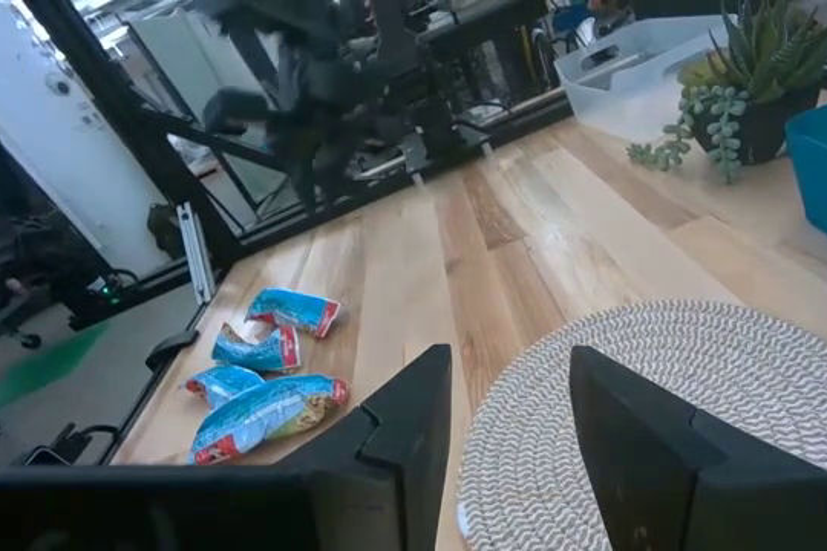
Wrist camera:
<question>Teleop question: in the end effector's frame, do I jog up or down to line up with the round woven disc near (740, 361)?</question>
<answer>down</answer>
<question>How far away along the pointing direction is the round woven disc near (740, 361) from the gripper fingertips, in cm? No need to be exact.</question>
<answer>12 cm</answer>
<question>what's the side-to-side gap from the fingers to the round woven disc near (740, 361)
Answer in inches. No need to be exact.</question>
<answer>5 in right</answer>
